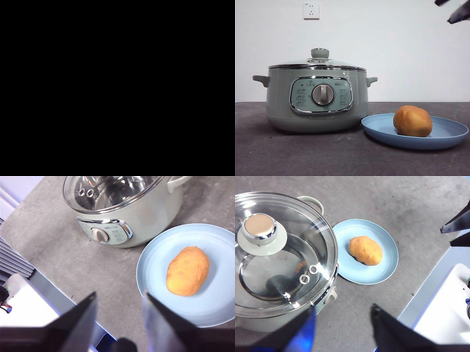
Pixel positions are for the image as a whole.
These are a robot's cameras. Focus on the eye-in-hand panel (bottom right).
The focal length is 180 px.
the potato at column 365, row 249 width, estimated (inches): 2.5
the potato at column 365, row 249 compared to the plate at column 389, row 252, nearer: potato
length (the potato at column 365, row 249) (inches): 3.7
